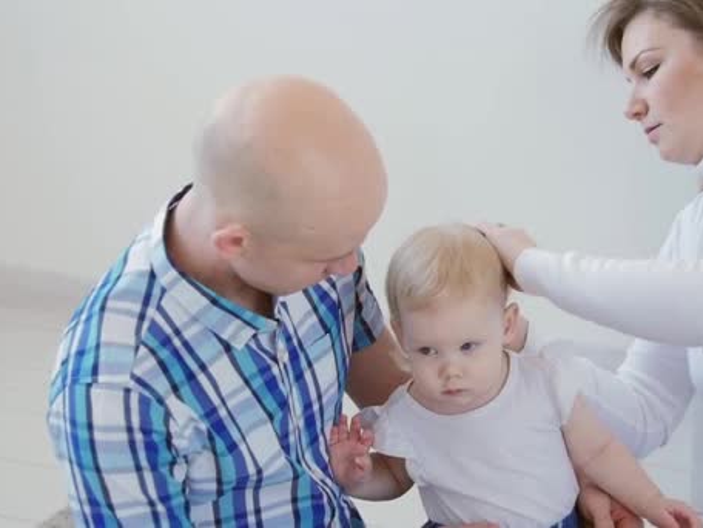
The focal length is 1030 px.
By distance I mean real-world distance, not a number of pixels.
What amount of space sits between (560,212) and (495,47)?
0.45 m

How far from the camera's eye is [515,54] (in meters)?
2.55

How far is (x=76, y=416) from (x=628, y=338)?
195cm

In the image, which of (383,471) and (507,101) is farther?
(507,101)

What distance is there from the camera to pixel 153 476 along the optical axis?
0.93 m

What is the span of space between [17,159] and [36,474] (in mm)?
1282

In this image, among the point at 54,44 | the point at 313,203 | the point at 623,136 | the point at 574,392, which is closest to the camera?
the point at 313,203

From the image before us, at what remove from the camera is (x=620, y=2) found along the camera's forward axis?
52.1 inches

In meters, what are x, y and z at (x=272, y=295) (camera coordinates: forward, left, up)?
(1.06, 0.08, -0.03)

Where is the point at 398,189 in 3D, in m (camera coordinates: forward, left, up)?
(2.72, -0.12, 0.20)

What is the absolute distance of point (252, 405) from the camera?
1.00m

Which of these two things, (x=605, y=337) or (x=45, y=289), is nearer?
(x=605, y=337)

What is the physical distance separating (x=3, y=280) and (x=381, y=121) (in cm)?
136

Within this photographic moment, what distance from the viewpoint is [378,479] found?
1.24m

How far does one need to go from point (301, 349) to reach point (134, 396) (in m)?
0.22

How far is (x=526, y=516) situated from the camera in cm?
116

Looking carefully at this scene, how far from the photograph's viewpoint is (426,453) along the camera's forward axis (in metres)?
1.19

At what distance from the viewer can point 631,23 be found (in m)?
1.30

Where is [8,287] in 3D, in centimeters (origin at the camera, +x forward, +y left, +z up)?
(324, 108, -8)

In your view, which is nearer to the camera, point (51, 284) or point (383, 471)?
point (383, 471)

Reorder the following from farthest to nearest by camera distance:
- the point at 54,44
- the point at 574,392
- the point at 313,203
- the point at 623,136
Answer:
1. the point at 54,44
2. the point at 623,136
3. the point at 574,392
4. the point at 313,203

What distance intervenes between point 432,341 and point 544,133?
1559 millimetres

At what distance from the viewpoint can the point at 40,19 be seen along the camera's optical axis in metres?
2.97
